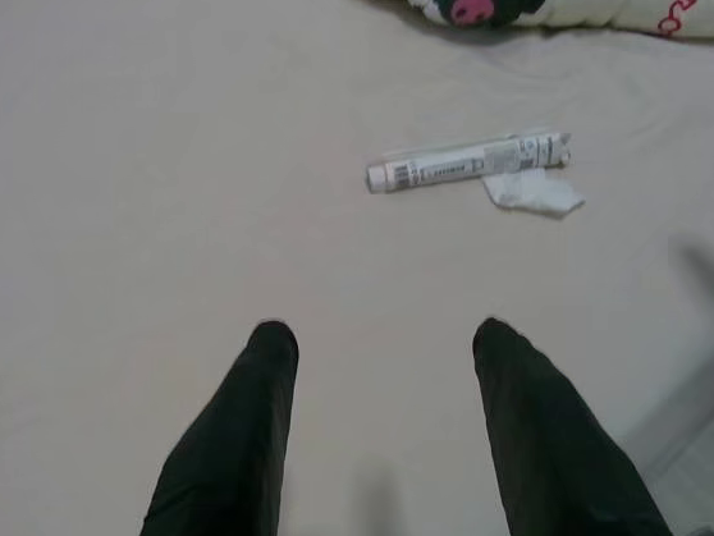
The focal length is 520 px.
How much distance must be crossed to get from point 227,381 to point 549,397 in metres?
0.049

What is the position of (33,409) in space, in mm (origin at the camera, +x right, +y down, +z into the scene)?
(-183, 81, 291)

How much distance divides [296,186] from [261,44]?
20.1 centimetres

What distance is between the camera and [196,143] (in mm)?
418

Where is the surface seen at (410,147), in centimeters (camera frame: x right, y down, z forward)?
(4.0, -9.3, 39.7)

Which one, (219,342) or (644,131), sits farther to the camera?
(644,131)

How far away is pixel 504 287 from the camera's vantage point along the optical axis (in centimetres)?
32.4

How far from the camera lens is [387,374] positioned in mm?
295

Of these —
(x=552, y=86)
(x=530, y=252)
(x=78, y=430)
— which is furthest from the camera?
(x=552, y=86)

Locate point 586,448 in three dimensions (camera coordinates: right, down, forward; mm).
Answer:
(30, 24, 69)

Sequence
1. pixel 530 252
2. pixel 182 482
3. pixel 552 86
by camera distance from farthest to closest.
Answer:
pixel 552 86, pixel 530 252, pixel 182 482

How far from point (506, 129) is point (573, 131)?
0.051m

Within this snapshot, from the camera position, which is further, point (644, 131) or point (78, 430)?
point (644, 131)

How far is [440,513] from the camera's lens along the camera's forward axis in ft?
0.837

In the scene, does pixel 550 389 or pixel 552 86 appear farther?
pixel 552 86

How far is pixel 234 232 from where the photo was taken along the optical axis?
1.182ft

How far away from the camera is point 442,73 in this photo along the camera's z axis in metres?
0.448

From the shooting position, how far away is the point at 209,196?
1.252 feet

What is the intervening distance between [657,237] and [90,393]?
36.2 centimetres

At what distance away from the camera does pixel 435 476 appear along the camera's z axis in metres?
0.264

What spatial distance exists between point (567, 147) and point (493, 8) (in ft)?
0.519

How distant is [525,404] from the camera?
8.0cm

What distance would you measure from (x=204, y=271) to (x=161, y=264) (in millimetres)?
31
